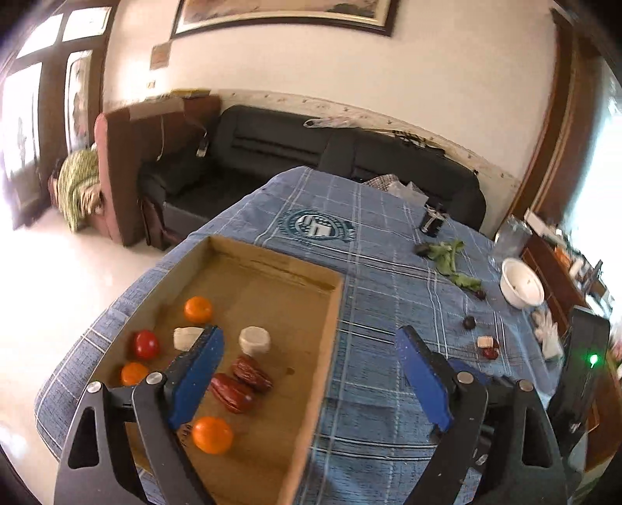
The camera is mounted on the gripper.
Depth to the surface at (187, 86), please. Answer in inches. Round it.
58 inches
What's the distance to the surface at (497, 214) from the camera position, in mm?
1345 millimetres
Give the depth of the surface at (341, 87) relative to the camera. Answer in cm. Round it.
126 centimetres
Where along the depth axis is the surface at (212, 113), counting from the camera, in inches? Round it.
56 inches
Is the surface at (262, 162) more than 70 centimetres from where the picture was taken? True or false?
True
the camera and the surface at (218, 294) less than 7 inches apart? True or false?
False
